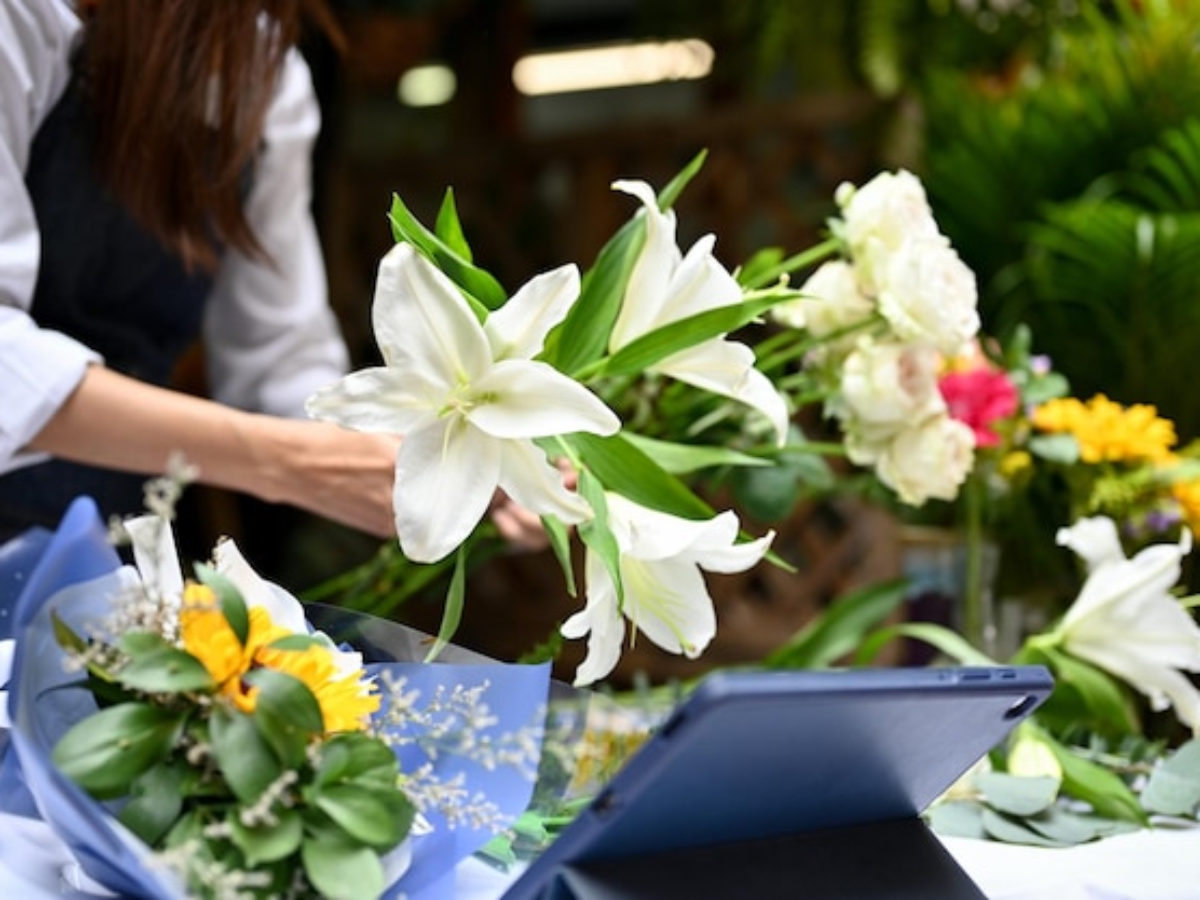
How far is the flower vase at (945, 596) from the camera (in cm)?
143.8
